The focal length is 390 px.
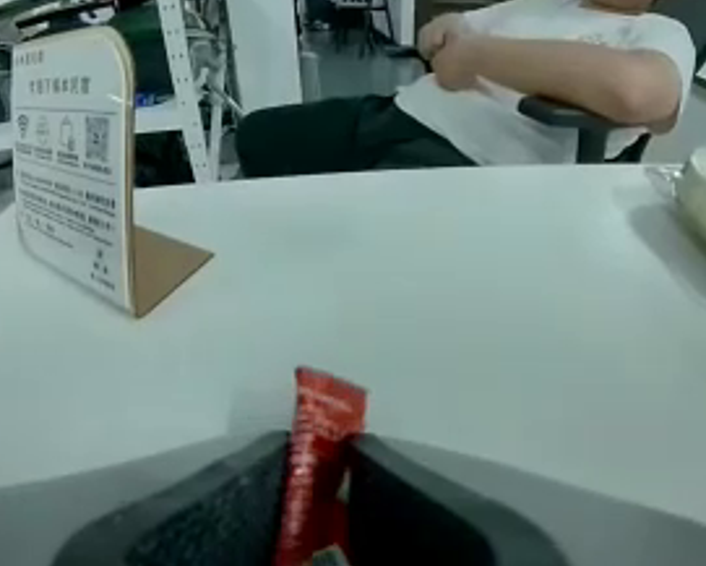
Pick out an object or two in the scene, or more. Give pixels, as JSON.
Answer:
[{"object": "tea bag", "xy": [326, 460]}]

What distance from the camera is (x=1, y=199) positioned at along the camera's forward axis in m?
1.448

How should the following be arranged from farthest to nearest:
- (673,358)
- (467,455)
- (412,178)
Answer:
(412,178) → (673,358) → (467,455)

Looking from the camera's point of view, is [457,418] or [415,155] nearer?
[457,418]

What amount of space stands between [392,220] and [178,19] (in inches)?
35.30

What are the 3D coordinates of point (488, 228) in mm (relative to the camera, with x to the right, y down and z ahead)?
(75, -29, 209)

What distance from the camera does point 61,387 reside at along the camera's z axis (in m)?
0.128

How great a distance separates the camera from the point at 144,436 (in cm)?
11.7

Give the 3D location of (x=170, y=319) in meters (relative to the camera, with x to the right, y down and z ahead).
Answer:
(-0.077, 0.016, 0.156)

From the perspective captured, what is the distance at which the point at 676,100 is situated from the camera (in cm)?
47.4

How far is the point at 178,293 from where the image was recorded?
0.168 metres

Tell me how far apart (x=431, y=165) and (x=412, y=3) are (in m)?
2.955

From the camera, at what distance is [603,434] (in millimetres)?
121

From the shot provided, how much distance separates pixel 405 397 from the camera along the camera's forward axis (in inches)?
5.21

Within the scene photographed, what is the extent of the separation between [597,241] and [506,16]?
2.953 ft

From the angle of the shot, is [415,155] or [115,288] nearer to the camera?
[115,288]

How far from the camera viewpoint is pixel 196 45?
98.5cm

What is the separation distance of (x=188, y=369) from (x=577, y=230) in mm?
211
